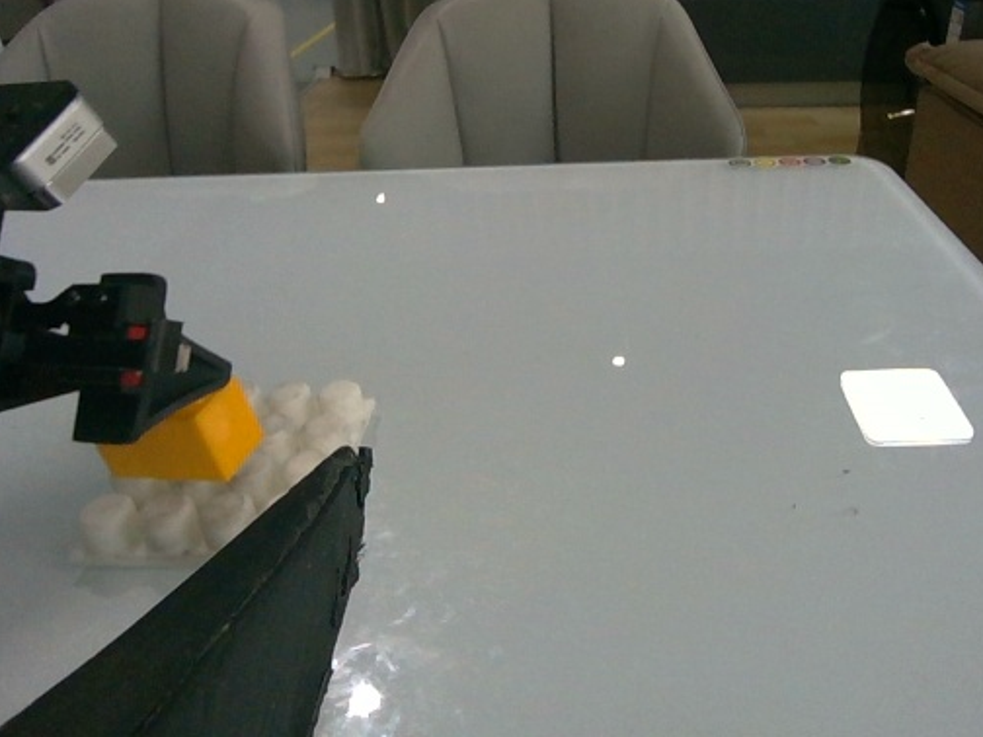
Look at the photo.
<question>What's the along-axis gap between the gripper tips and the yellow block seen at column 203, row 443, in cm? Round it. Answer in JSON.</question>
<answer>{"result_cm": 21}</answer>
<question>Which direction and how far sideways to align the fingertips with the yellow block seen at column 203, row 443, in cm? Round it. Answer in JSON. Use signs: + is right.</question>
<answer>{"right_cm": -19}</answer>
